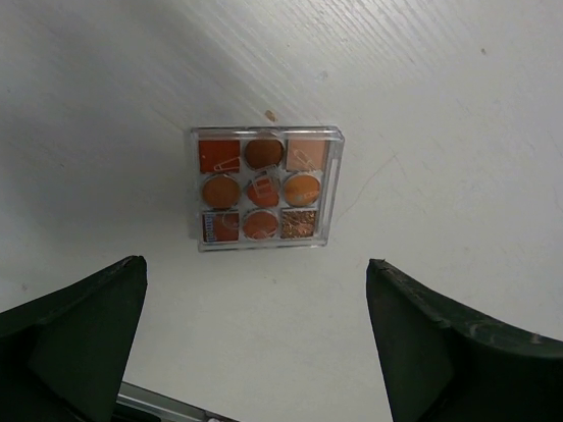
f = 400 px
viewer distance to point (x=234, y=389): 30.0 cm
Euclidean point (x=212, y=169)–point (x=415, y=244): 13.4 cm
point (x=212, y=169) camera depth: 19.0 cm
viewer distance to point (x=415, y=244): 24.7 cm
Distance (point (x=338, y=57), point (x=477, y=241)): 15.2 cm
